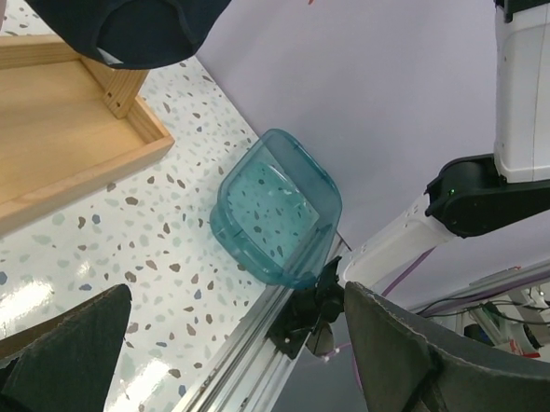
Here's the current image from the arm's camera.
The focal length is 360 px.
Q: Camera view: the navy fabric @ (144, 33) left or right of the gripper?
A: Left
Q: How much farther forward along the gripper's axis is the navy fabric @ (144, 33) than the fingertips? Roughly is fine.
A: Approximately 38 cm
